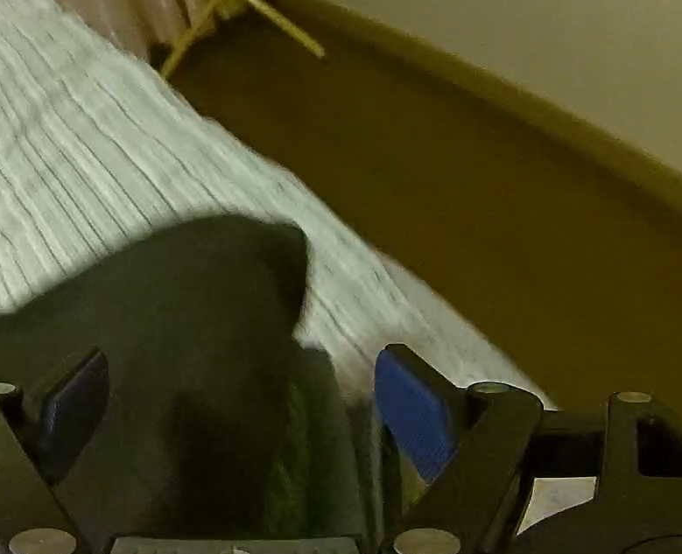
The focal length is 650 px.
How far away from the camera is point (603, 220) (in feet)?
4.10

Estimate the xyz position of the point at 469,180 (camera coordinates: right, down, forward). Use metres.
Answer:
(0.279, -0.201, 1.378)

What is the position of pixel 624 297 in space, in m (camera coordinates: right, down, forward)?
(0.528, 0.048, 1.135)

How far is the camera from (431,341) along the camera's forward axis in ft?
1.22

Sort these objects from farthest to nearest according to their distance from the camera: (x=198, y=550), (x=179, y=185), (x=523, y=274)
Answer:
(x=523, y=274), (x=179, y=185), (x=198, y=550)

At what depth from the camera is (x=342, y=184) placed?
143.1 cm

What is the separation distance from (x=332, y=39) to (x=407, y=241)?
79.6 cm

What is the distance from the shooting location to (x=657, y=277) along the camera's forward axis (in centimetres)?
114.5

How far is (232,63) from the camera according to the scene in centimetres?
181.1

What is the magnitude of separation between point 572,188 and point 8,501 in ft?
4.48

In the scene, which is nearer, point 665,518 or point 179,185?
point 665,518

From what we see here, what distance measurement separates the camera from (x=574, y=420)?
0.09 m

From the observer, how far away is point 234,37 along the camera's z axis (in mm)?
1898

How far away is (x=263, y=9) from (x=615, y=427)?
6.341ft

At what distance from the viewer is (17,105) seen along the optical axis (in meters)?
0.57

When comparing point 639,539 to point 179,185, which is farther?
point 179,185

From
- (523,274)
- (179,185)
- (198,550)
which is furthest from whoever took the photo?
(523,274)

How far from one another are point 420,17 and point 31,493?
1.60 meters

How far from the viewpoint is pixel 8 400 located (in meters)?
0.09

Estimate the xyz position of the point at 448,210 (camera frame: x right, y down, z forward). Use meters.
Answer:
(0.224, -0.134, 1.339)

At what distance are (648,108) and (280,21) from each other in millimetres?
1098

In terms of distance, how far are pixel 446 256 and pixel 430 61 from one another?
0.59m
